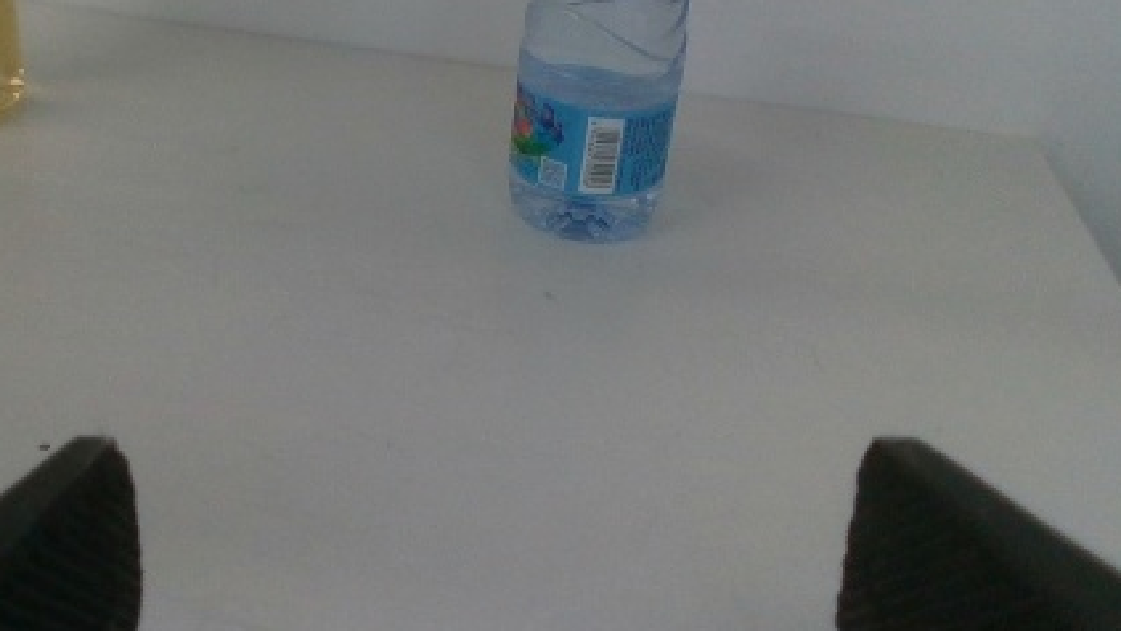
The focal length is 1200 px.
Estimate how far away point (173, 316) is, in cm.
43.1
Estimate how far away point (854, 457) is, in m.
0.390
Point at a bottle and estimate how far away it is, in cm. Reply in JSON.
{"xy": [605, 11], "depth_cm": 44.9}
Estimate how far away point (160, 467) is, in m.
0.361
